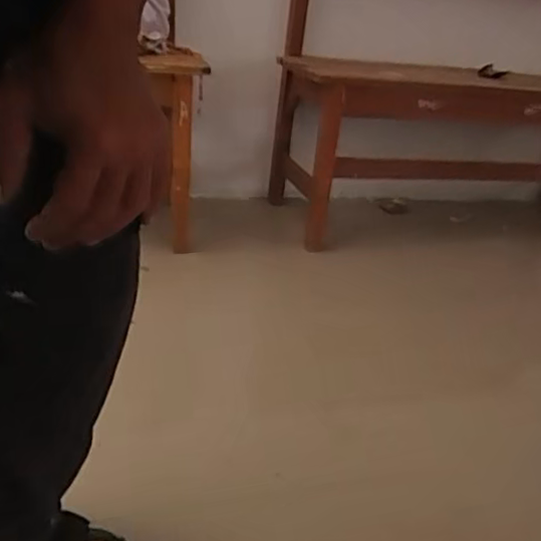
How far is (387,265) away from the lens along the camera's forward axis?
188.9 centimetres

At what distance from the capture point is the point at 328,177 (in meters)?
1.482

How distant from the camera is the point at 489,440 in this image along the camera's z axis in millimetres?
1824

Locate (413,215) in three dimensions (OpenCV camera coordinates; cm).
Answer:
(44.0, -17.0, 189.8)

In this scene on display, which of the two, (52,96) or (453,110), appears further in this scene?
(453,110)

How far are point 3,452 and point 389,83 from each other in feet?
4.195

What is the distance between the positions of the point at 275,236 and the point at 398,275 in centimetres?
39.9

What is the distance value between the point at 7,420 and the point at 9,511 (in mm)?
100

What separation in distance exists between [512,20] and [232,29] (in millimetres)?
821

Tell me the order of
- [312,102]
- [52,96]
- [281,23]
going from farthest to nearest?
[281,23] → [312,102] → [52,96]

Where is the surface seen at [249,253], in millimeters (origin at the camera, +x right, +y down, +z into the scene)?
(-63, -51, 1888)

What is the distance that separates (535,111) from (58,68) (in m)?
1.371

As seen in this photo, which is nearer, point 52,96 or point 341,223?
point 52,96

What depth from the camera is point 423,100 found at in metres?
1.492

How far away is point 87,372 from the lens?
0.519 meters

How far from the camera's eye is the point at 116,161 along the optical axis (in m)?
0.407

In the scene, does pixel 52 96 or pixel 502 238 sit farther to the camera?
pixel 502 238

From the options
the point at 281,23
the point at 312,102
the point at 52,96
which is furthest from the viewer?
the point at 281,23

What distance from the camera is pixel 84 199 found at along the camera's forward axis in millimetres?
411

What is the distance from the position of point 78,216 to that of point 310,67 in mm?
1271

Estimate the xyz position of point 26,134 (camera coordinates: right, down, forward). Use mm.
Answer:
(-152, -84, 402)

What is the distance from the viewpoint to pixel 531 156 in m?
1.914

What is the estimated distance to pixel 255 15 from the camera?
1.809 meters
